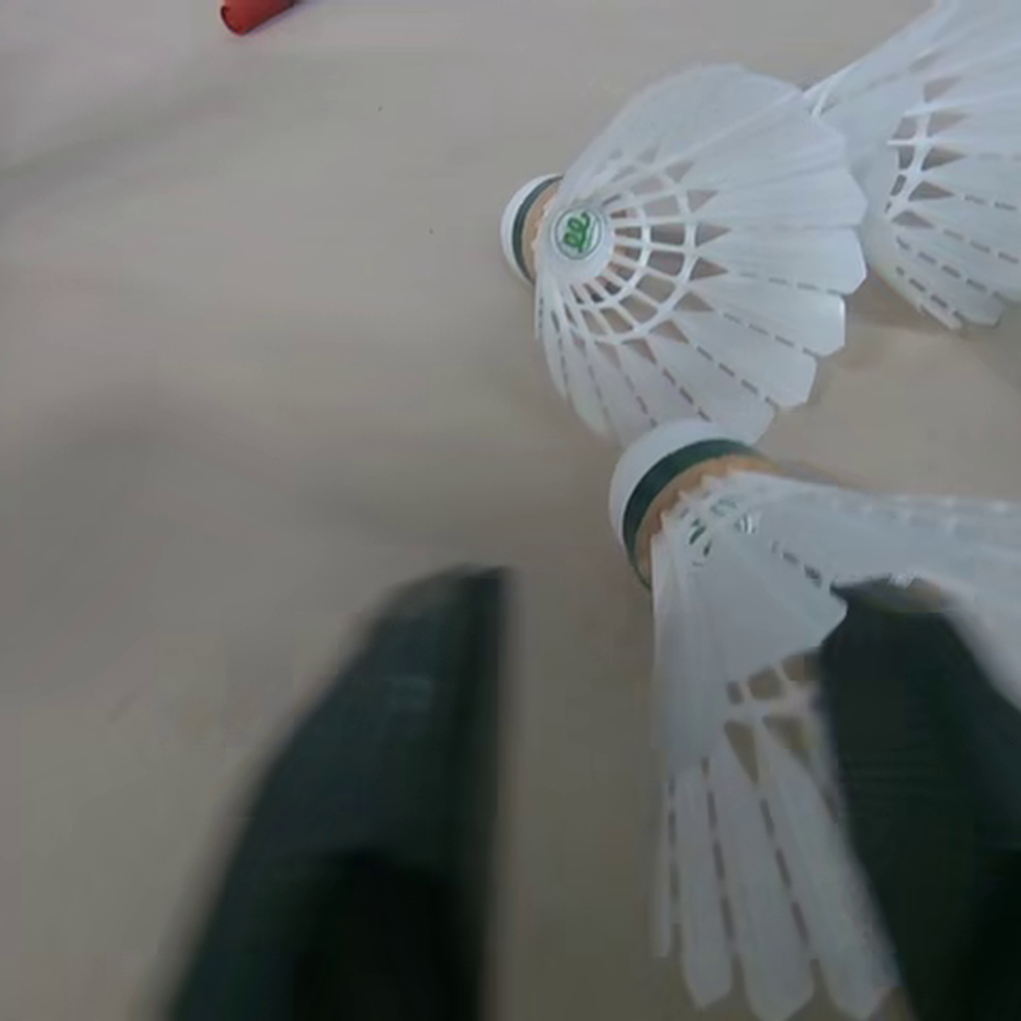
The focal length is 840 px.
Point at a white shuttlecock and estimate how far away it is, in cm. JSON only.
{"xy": [690, 256], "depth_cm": 15.9}
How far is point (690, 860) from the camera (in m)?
0.095
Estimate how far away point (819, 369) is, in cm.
17.4
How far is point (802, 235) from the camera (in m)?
0.152
